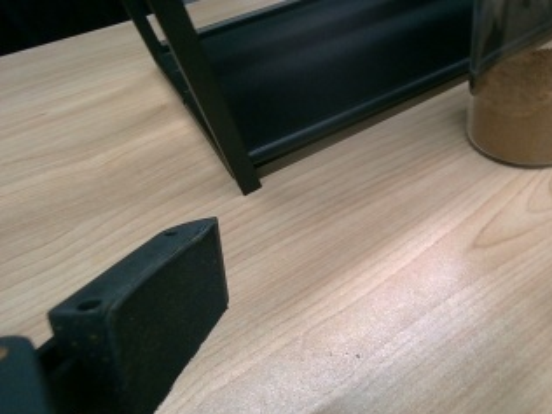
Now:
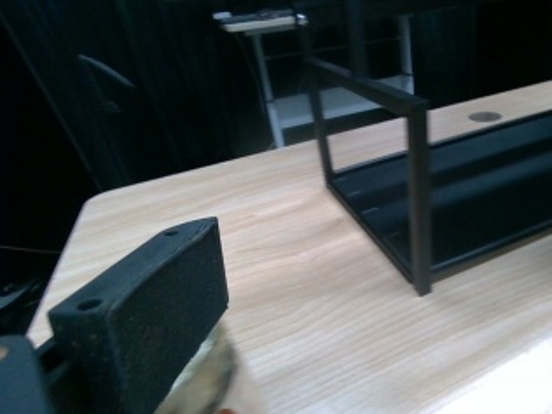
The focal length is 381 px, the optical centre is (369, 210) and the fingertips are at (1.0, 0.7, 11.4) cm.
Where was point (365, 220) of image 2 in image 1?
[191, 104]
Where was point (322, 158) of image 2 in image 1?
[140, 28]
